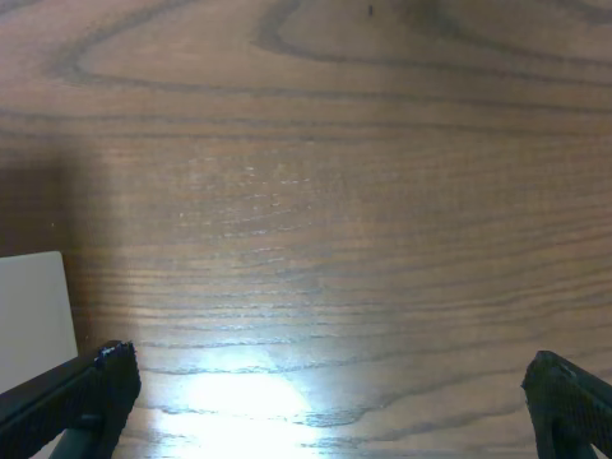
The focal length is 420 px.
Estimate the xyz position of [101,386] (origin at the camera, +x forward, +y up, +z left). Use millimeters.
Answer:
(85, -32, 41)

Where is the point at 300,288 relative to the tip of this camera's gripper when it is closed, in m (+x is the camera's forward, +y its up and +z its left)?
(0.162, -0.002, 0.008)

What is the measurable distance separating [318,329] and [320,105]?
0.138 m

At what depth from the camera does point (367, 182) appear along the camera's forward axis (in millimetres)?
250

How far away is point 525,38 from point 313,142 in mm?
140

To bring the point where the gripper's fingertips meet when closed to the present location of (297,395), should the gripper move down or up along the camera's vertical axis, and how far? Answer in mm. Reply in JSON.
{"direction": "down", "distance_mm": 70}

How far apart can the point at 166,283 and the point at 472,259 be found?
0.626 ft

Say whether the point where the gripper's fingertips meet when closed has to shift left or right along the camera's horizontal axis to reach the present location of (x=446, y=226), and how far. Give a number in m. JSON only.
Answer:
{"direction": "right", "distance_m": 0.080}

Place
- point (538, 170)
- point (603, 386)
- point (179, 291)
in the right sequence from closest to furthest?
point (603, 386)
point (538, 170)
point (179, 291)

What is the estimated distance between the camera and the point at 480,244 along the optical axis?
0.796 feet

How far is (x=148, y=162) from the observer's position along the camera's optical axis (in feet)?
0.875

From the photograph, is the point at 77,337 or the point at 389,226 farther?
the point at 77,337

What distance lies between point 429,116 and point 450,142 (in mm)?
20

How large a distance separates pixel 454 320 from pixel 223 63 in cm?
21.2

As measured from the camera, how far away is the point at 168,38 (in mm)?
263

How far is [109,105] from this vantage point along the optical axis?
26.9cm

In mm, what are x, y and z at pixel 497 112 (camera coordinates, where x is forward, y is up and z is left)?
(239, 69, -114)

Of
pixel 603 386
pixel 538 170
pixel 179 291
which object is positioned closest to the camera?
pixel 603 386

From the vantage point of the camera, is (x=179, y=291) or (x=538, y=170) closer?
(x=538, y=170)

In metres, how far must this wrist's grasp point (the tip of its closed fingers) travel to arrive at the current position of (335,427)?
0.185

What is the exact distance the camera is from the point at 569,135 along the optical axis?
0.234 meters

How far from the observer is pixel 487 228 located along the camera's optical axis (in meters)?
0.242

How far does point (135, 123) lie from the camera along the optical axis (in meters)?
0.267

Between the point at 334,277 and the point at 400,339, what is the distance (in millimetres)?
56

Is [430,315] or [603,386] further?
[430,315]

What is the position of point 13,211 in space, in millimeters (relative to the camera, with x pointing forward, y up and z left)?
(279, 12, 191)

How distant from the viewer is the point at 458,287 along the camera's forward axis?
0.804 feet
